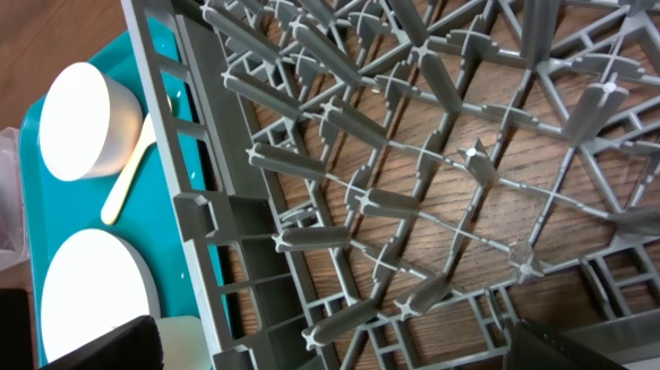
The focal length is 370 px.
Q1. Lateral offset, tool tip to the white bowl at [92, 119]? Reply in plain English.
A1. Close to 237 millimetres to the left.

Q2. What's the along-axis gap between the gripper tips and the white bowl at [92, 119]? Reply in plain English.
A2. The white bowl at [92, 119] is 282 millimetres ahead.

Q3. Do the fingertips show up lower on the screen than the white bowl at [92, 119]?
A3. Yes.

